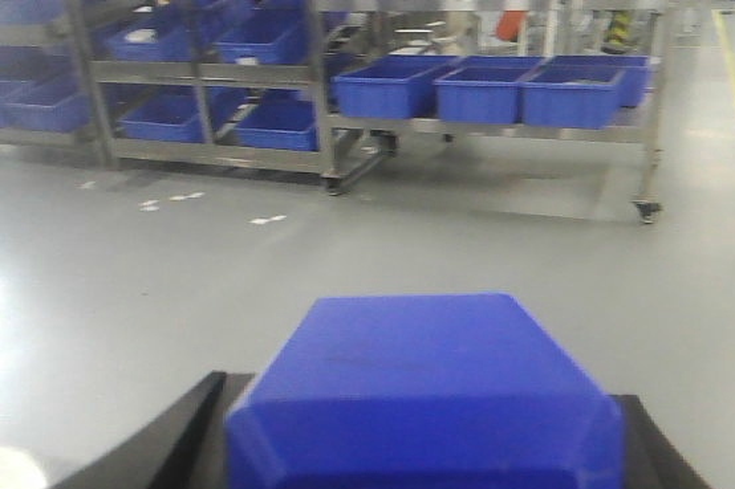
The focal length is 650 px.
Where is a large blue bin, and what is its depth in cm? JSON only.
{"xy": [426, 456], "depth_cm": 7.1}
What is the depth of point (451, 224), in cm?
269.1
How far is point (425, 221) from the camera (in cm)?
273.8
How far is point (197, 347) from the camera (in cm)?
201.5
